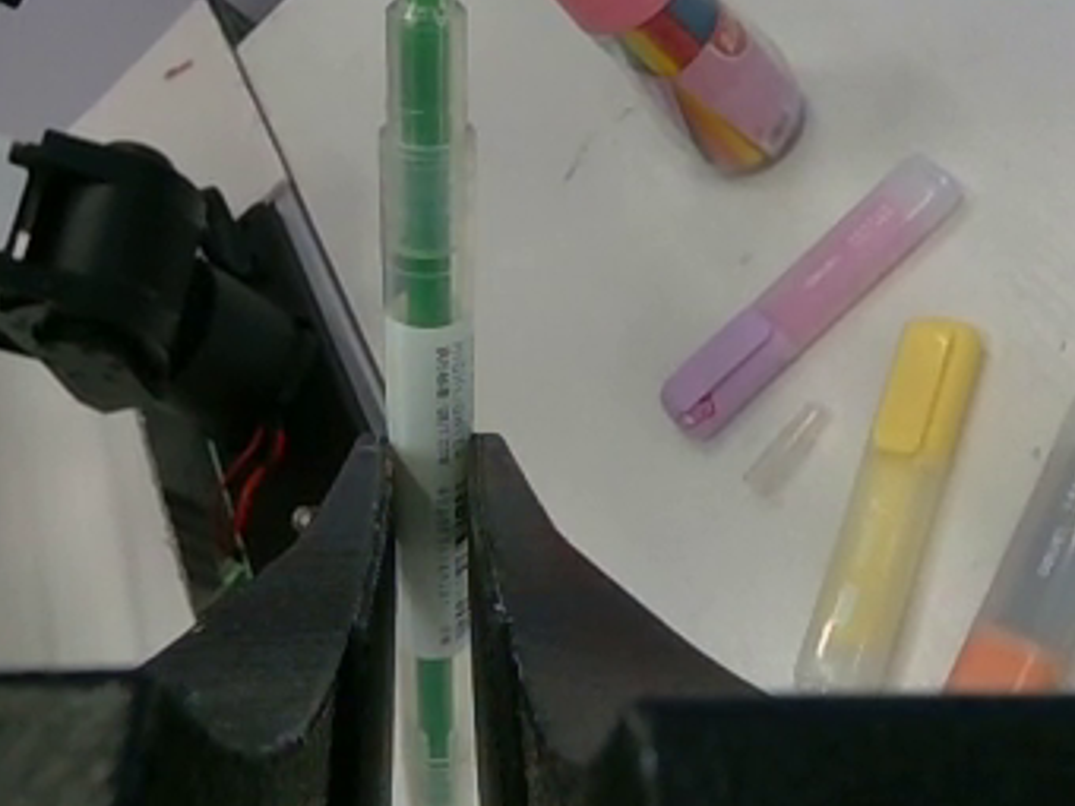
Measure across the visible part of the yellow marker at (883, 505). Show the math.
Physical size ≈ 2.2 cm
Endpoints: (854, 496), (932, 521)
Apparent size = √((932 − 854)² + (521 − 496)²) = 82 px
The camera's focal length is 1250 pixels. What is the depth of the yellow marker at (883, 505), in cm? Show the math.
Depth = focal length × physical size / apparent size = 1250 × 2.2 / 82 = 33.5 cm
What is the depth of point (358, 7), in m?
0.656
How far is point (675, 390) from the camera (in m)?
0.410
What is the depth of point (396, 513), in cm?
13.0
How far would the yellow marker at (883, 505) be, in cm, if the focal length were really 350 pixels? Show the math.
Depth = focal length × physical size / apparent size = 350 × 2.2 / 82 = 9.4 cm
